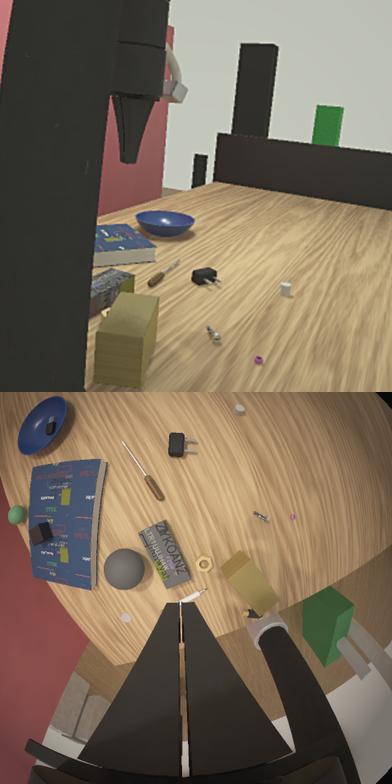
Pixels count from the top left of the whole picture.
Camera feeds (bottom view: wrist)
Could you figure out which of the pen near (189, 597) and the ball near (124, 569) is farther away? It's the pen.
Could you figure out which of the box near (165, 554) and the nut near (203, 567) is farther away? It's the nut.
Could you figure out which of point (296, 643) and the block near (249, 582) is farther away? It's point (296, 643).
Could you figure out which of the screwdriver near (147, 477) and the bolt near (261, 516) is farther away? It's the bolt.
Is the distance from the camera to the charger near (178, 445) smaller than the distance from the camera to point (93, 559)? Yes.
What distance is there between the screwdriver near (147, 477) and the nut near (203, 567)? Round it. Straight line: 17 cm.
